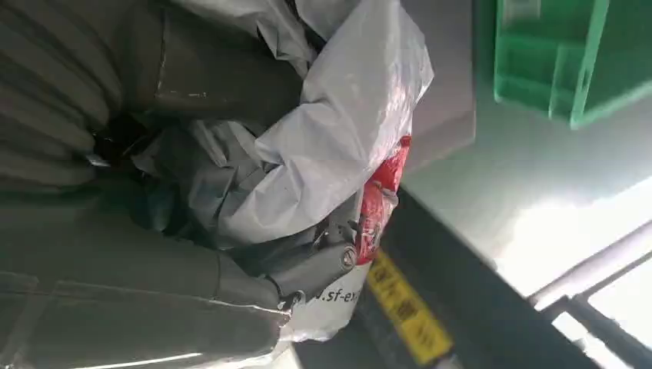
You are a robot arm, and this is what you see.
Measured from the camera, the spot at (x=390, y=325) is 23.5 centimeters away.
The range from the camera to the spot at (x=490, y=296) is 23.4 centimeters.
The straight-line distance between the spot at (x=447, y=351) and the spot at (x=520, y=340) is 4.6 centimeters.
The distance from the camera to the spot at (x=437, y=311) is 23.4 centimeters.
In this image, the depth of the spot at (x=535, y=321) is roughly 21.4 centimeters.
The camera's distance to the spot at (x=389, y=315) comes out to 24.1 centimeters.
The spot at (x=520, y=340) lies at roughly 20.7 centimeters from the camera.
